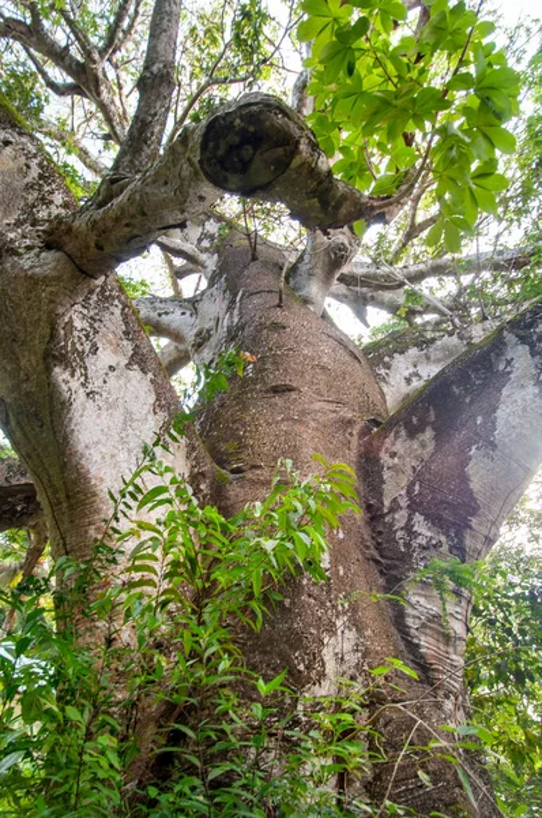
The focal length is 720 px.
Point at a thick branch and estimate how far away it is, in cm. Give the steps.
Position in the image: (211, 171)
Edge pixels: (51, 231), (323, 154)
Span in the image = √((323 - 51)² + (231 - 154)²) = 283 px
True span ≈ 114.1 cm
Distance = focal length × true span / span in the image = 720 × 114.1 / 283 = 290.3 cm
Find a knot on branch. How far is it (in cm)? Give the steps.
Position in the image: (249, 145)
Edge pixels: (209, 179), (290, 111)
Span in the image = √((290 - 209)² + (179 - 111)²) = 106 px
True span ≈ 40.3 cm
Distance = focal length × true span / span in the image = 720 × 40.3 / 106 = 273.7 cm
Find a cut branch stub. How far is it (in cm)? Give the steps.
Position in the image: (279, 164)
Edge pixels: (209, 120), (371, 220)
Span in the image = √((371 - 209)² + (220 - 120)²) = 190 px
True span ≈ 73.4 cm
Distance = focal length × true span / span in the image = 720 × 73.4 / 190 = 278.1 cm
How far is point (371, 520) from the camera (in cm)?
358.7
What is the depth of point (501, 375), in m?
3.549
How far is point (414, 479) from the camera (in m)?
3.578
